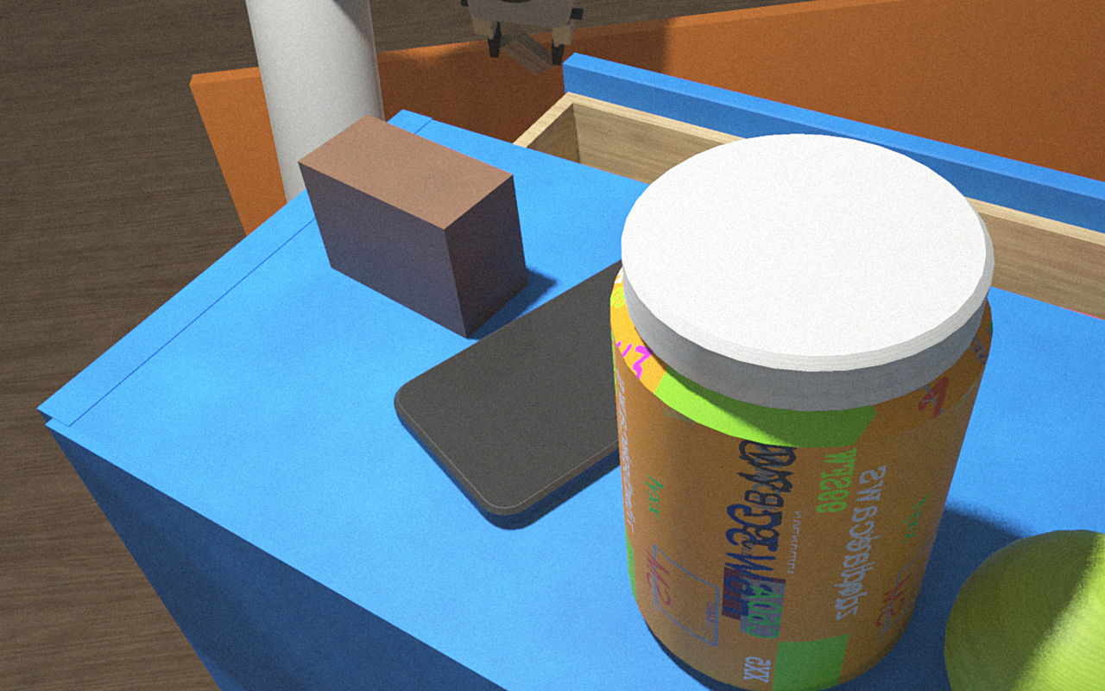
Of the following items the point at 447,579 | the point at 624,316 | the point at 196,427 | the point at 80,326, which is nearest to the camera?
the point at 624,316

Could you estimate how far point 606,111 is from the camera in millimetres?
553

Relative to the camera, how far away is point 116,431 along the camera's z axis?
1.211ft

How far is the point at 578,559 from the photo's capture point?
1.033 ft

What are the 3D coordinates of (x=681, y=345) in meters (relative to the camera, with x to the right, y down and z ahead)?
(0.025, 0.000, 0.203)

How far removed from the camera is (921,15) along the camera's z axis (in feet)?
3.471

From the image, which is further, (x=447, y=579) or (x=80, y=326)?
(x=80, y=326)

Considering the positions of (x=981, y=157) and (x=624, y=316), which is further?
(x=981, y=157)

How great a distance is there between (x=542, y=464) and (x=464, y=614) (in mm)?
53

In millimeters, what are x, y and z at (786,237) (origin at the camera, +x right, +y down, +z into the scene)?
(48, -22, 216)

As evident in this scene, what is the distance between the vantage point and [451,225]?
0.352 meters

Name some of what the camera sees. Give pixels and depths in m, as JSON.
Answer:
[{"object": "block", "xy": [418, 223], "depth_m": 0.358}]

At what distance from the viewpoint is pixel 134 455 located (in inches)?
14.18

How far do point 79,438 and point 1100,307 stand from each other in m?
0.425

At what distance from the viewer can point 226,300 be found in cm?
41.4

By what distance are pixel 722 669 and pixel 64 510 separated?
1.997 meters

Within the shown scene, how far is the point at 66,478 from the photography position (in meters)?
2.057

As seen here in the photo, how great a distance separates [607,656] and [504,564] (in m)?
0.043
